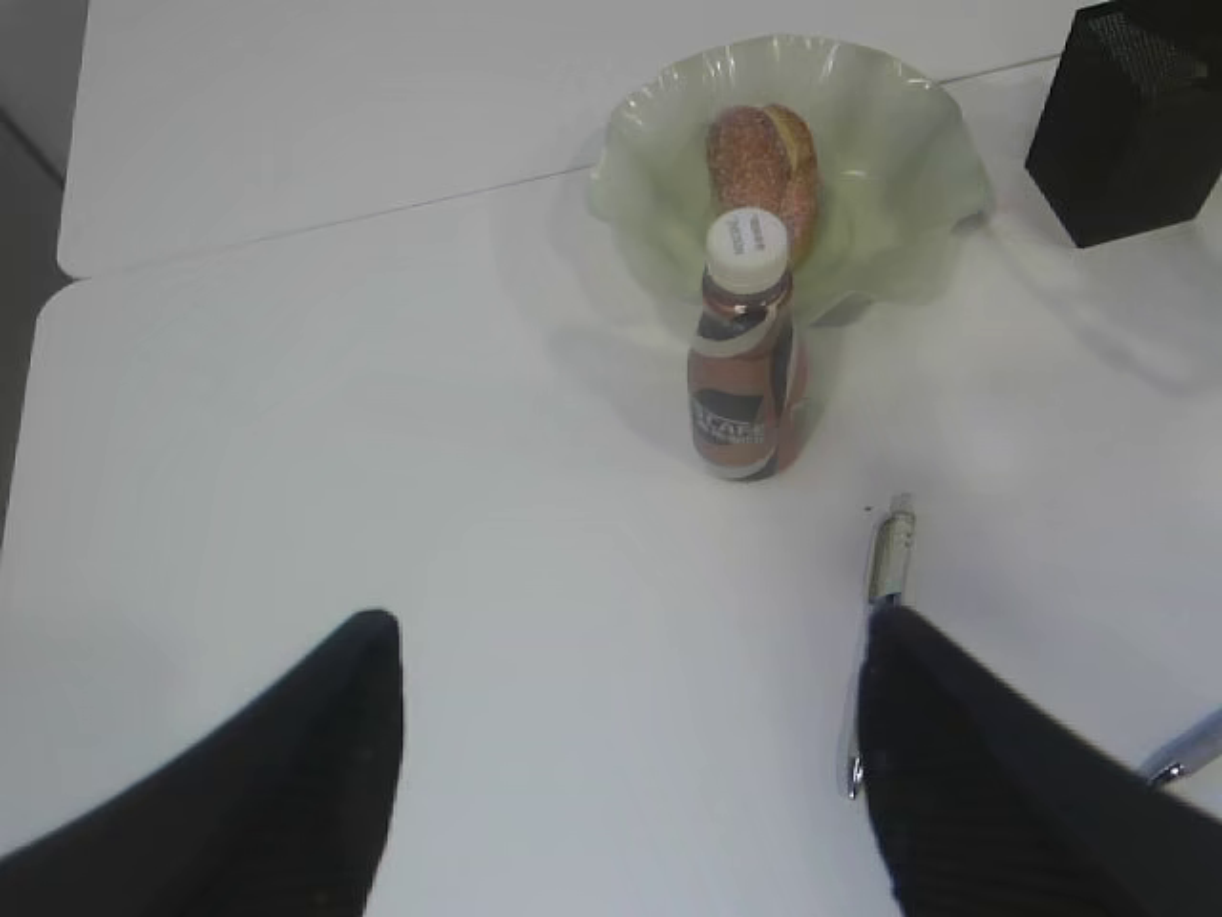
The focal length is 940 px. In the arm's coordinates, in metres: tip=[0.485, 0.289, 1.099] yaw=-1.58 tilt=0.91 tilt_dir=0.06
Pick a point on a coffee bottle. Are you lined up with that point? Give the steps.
Coffee bottle: at (749, 363)
Spot straight below the gripper: (690, 897)
Offset right in the image ≈ 0.035 m
Offset up in the image ≈ 0.196 m
Image right, in the arm's axes = (cos(yaw), sin(yaw)) = (cos(-1.58), sin(-1.58)) = (-0.009, -1.000)
Image up, in the arm's axes = (-sin(yaw), cos(yaw)) = (1.000, -0.009)
Move = offset right × image right + offset up × image up = 0.035 × (-0.009, -1.000) + 0.196 × (1.000, -0.009) = (0.196, -0.037) m
Target = tip + move = (0.485, 0.289) + (0.196, -0.037) = (0.681, 0.252) m
Length of the move = √(0.196² + (-0.037)²) = 0.199 m
Lined up (within 0.02 m)? 0.199 ≥ 0.02, so no
